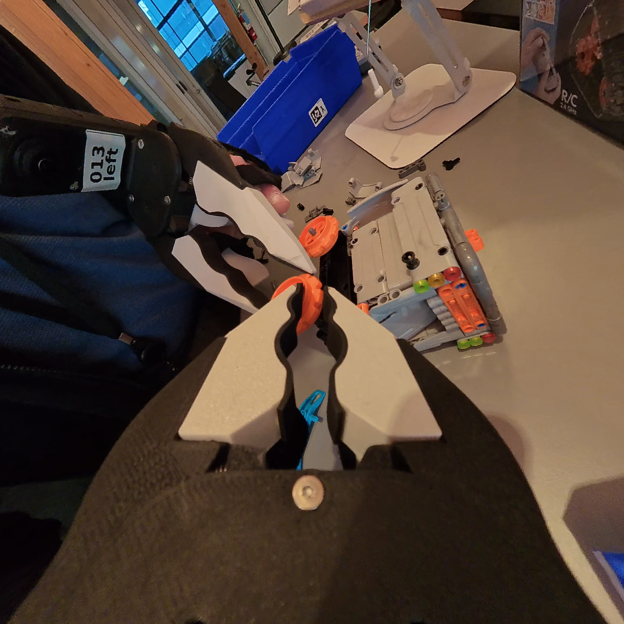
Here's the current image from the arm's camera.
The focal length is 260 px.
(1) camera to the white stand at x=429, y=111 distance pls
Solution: Approximately 36.5 cm
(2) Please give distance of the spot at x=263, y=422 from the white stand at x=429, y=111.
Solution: Approximately 46.3 cm
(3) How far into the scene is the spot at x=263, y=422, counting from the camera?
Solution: Approximately 6.7 cm
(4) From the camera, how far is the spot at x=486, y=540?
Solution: Approximately 4.4 cm
